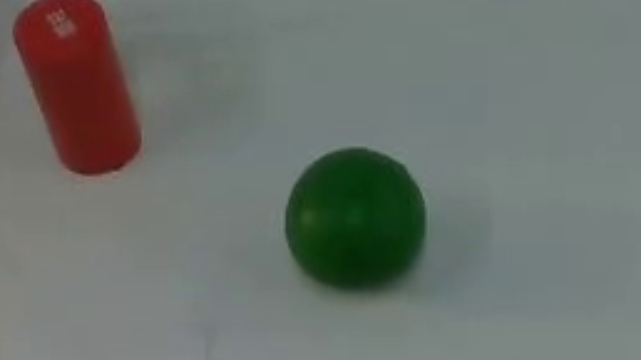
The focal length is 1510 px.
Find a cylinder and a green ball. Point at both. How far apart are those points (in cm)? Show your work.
Cylinder: at (63, 31), depth ≈ 46.9 cm
Green ball: at (354, 209), depth ≈ 45.0 cm
Difference in the image plane ≈ 10.6 cm
Depth difference = 46.9 − 45.0 = 1.9 cm
Total distance = √(difference in the image plane² + depth difference²) = √(10.6² + 1.9²) = 10.8 cm
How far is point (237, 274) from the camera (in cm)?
48.1
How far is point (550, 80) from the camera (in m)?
0.528
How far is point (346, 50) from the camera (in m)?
0.543
